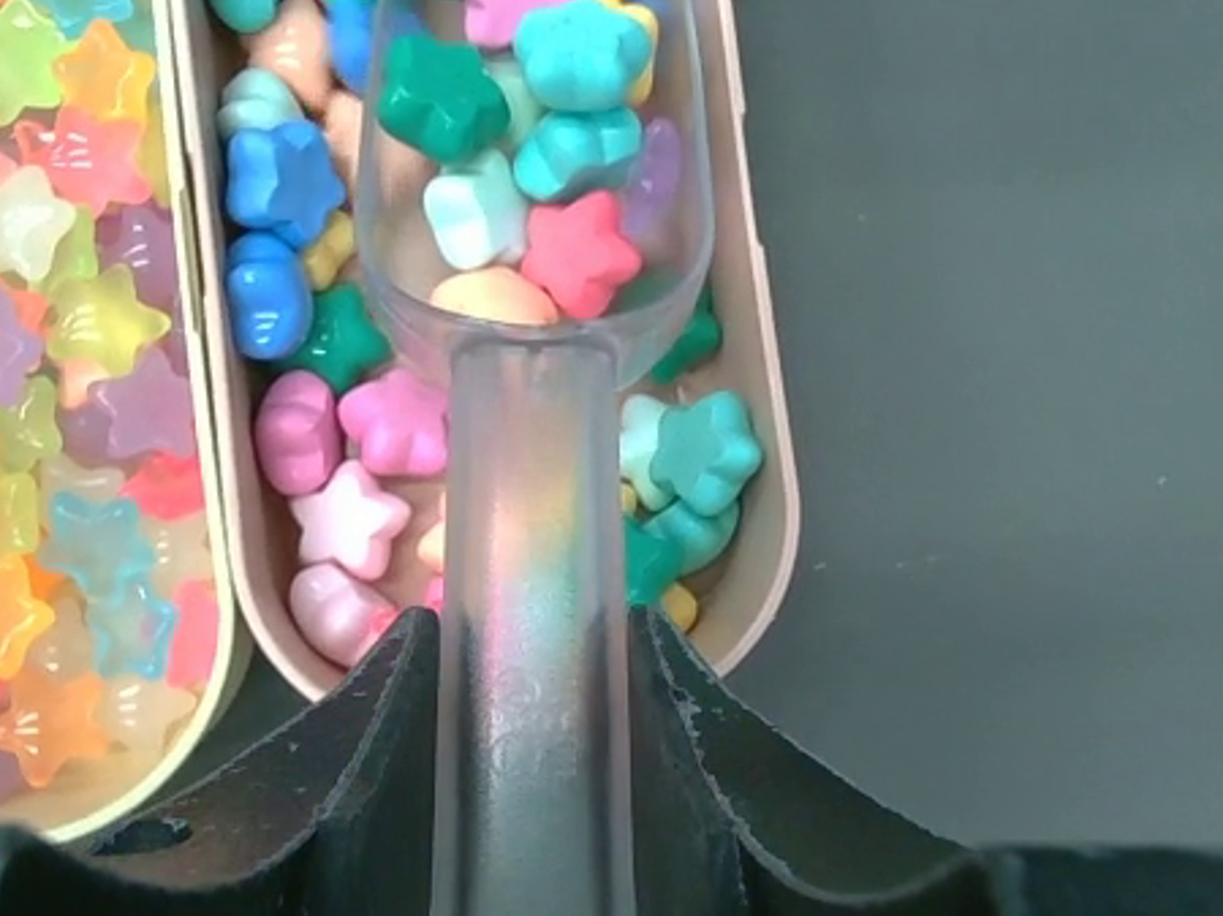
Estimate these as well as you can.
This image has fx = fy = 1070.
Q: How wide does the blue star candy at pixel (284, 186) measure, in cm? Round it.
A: 2 centimeters
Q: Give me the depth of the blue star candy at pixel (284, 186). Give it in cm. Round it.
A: 19 centimeters
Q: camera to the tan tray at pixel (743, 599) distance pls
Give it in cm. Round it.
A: 20 centimeters
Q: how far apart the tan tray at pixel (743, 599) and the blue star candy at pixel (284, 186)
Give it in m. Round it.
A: 0.11 meters
